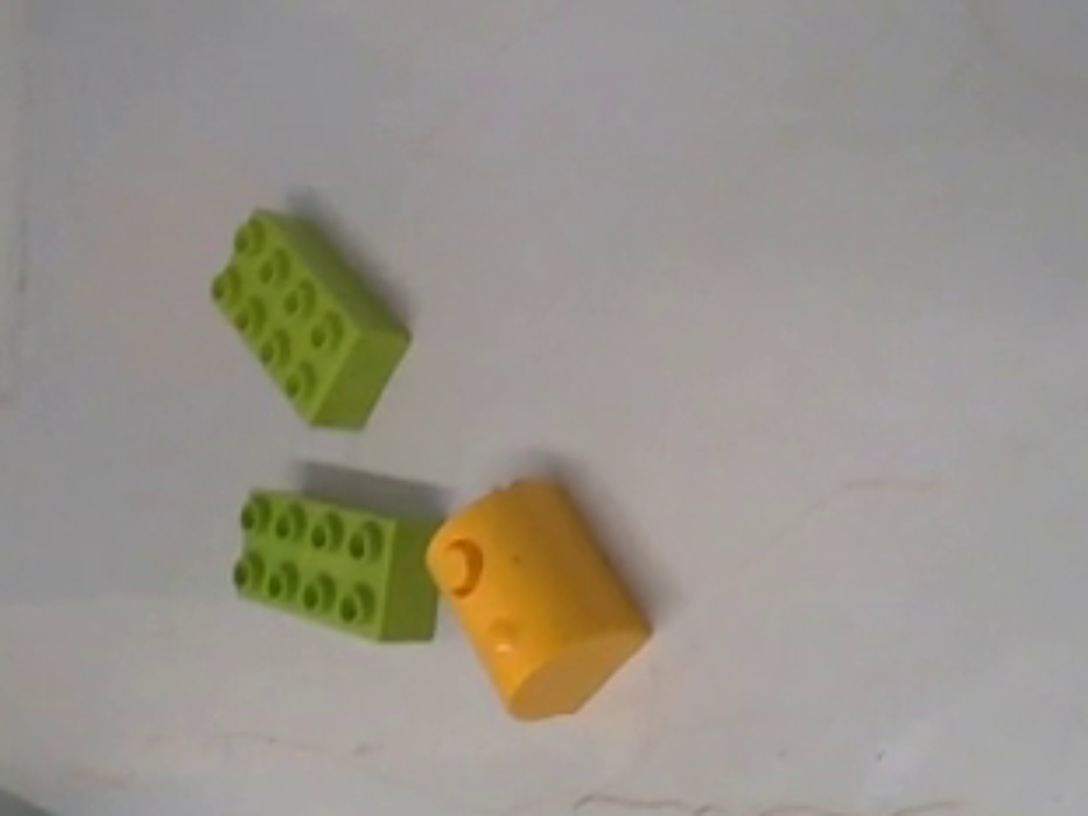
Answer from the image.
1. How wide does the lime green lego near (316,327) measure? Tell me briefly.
1.4 inches
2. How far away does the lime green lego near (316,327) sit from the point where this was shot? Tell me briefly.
About 14.4 inches from the camera.
